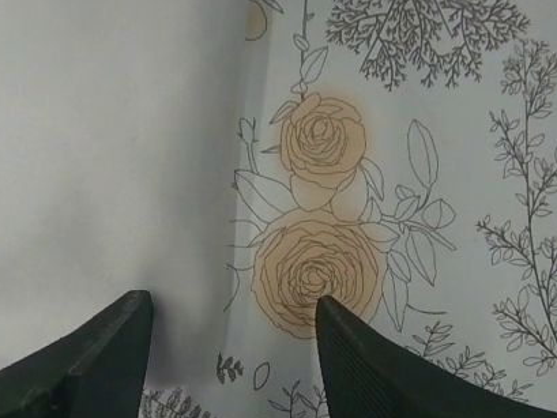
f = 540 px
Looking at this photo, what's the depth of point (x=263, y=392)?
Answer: About 16.5 centimetres
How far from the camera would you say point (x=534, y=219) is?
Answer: About 16.7 centimetres
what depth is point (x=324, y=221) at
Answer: About 16.5 centimetres
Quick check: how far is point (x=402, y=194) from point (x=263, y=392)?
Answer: About 7.5 centimetres
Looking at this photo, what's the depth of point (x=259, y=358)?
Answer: About 16.5 centimetres
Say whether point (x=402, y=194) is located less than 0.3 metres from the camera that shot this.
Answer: Yes
